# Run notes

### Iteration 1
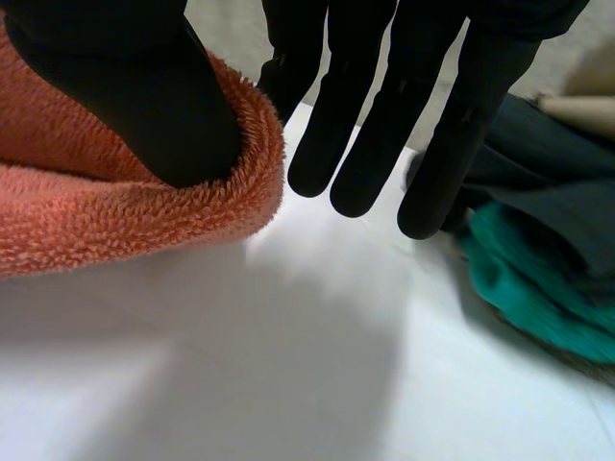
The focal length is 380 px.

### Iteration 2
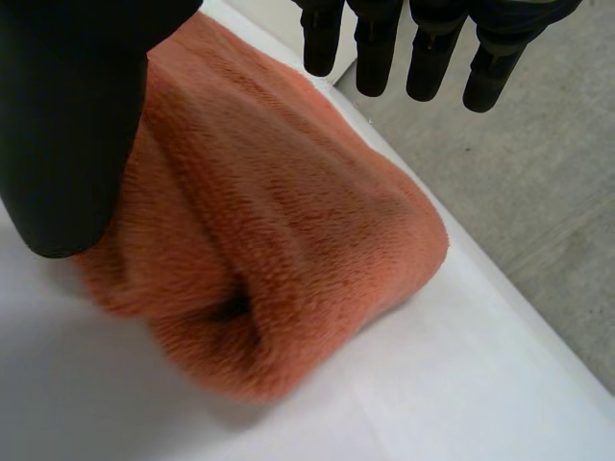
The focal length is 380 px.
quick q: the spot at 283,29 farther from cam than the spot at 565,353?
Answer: yes
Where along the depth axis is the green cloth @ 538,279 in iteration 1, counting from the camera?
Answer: Roughly 19.0 cm from the viewpoint.
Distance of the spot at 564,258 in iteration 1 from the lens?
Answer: Roughly 18.2 cm from the viewpoint.
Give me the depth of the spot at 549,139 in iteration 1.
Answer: Estimated at 18.8 cm.
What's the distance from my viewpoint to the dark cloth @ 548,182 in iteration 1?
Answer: It's roughly 19.2 cm from the lens.
